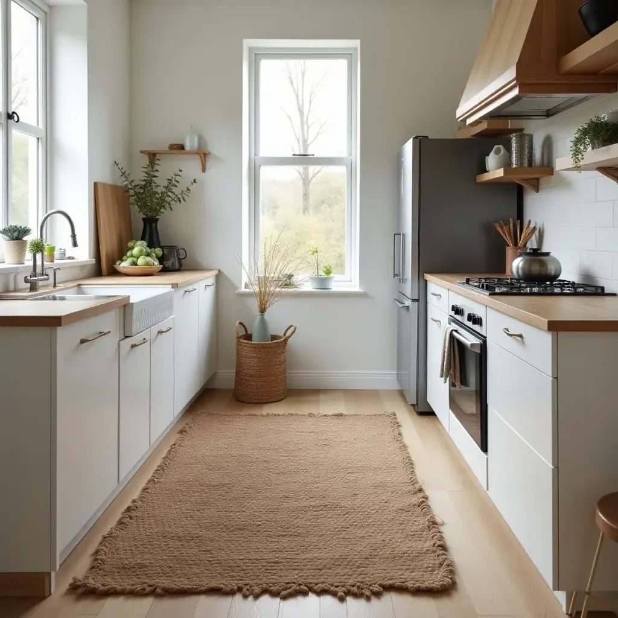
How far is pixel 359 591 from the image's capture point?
80.1 inches

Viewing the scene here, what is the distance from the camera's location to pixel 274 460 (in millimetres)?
3273

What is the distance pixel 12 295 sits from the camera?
9.22ft

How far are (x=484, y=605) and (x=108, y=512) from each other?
1.51 m

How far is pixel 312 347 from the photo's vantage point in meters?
4.82

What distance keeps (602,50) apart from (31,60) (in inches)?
120

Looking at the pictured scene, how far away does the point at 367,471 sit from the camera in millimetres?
3125

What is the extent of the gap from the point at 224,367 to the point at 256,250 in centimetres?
92

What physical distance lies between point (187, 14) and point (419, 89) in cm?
172

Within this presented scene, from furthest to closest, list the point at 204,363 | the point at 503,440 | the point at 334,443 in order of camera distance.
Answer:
the point at 204,363
the point at 334,443
the point at 503,440

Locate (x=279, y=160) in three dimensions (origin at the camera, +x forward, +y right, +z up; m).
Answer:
(4.95, -0.22, 1.12)

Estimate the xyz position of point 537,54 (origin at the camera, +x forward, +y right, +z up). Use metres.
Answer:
(2.58, 0.90, 1.00)

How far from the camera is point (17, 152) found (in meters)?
3.54

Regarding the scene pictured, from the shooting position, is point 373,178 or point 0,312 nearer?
point 0,312

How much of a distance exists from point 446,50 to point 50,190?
284cm

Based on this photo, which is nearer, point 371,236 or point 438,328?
point 438,328

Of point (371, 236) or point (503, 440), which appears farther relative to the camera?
point (371, 236)

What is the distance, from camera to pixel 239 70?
15.4 ft

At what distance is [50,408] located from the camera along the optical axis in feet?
6.45

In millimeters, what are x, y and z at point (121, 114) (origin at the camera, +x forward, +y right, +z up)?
(4543, -1301, 1347)

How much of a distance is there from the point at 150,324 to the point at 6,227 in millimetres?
916

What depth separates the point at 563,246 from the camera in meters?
3.37

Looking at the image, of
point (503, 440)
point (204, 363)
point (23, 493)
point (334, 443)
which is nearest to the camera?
point (23, 493)
